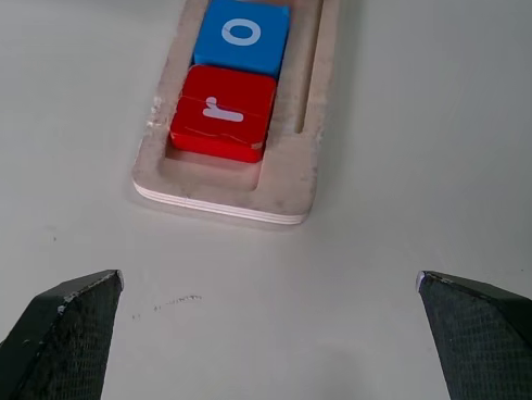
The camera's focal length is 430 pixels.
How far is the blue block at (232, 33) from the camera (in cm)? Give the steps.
Physical span ≈ 3.0 cm
Opposite edges: (201, 28), (285, 43)
Apparent span = sqrt((285 - 201)^2 + (43 - 28)^2) = 85 px
Distance from the camera = focal length * physical span / apparent span = 430 * 3.0 / 85 = 15.2 cm
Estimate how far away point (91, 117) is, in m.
0.152
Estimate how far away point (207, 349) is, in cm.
12.5
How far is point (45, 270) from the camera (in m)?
0.131
